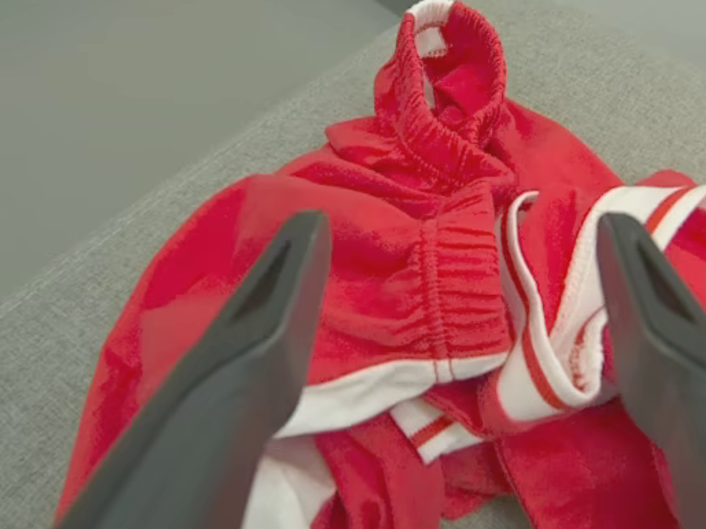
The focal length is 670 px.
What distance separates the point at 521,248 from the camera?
144 millimetres

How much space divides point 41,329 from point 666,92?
27.8 cm

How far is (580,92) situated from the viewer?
29.2 cm

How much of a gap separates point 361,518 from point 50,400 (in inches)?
4.37

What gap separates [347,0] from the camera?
77.5cm

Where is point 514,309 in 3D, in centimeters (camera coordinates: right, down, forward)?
(3.3, 0.9, 13.7)

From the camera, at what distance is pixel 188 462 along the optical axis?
72 millimetres

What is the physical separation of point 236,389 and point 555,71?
26.8cm

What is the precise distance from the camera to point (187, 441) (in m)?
0.073

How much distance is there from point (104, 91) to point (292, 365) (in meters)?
0.702

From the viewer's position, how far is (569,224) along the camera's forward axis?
152 mm

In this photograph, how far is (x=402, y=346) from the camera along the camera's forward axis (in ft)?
0.440

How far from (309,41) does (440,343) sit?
2.232 feet

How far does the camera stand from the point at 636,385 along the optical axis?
0.271ft

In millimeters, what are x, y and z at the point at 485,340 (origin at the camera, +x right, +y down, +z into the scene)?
(26, 15, 131)

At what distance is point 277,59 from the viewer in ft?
2.441

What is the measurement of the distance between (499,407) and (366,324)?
31 mm

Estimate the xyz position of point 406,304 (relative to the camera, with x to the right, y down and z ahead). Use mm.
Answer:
(11, 8, 137)
